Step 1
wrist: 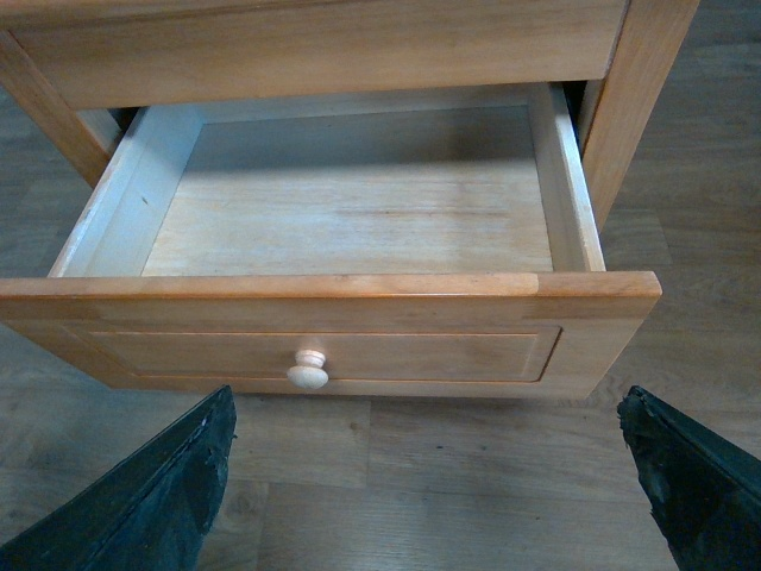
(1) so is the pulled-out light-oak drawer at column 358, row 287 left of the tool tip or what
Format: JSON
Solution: {"result": true}
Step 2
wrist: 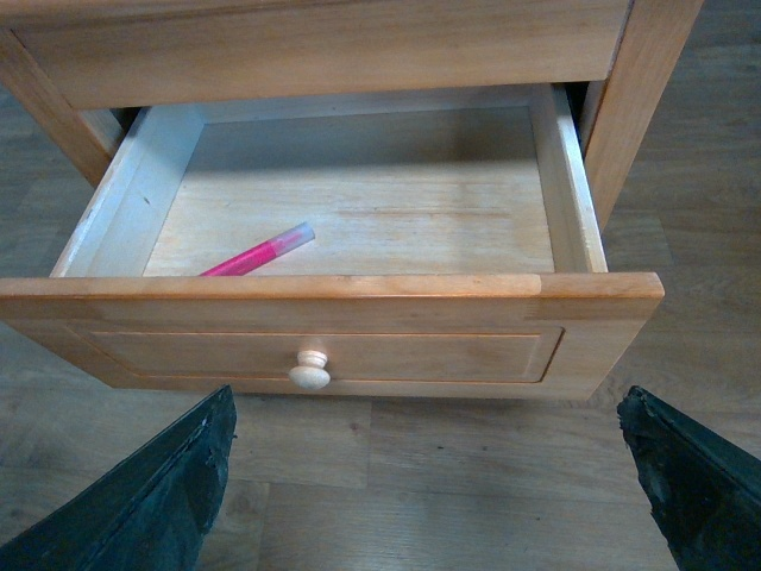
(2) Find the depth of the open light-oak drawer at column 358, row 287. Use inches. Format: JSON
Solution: {"result_in": 9.3}
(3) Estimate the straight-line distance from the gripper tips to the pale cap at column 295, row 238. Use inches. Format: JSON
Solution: {"result_in": 12.5}
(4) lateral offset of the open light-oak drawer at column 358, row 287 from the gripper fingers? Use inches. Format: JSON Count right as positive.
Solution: {"right_in": -0.8}
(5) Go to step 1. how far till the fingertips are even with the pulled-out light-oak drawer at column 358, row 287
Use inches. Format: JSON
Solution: {"result_in": 5.1}
